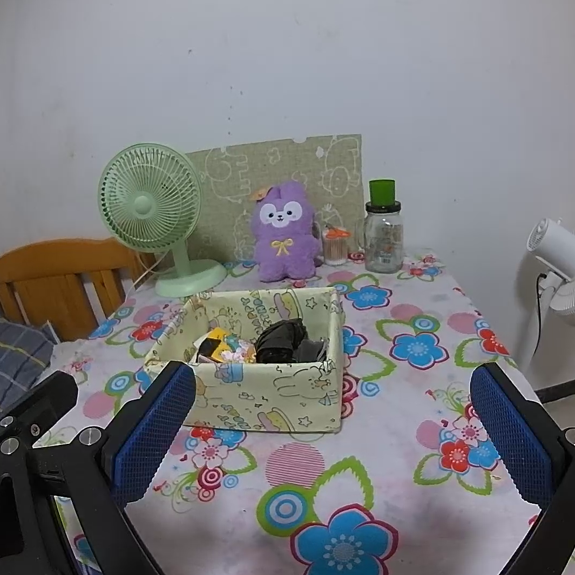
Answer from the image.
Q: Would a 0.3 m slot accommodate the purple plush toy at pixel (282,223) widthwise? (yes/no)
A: Yes
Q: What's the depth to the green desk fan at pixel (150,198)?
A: 0.519 m
